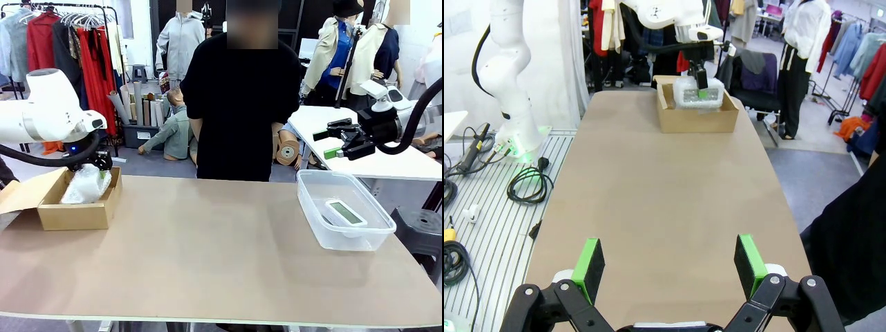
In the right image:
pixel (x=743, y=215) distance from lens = 0.56 meters
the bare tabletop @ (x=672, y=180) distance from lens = 0.64 meters
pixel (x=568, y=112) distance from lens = 1.68 meters
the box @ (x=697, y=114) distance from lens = 0.74 meters
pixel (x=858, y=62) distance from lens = 2.12 meters
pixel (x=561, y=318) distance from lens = 0.09 meters
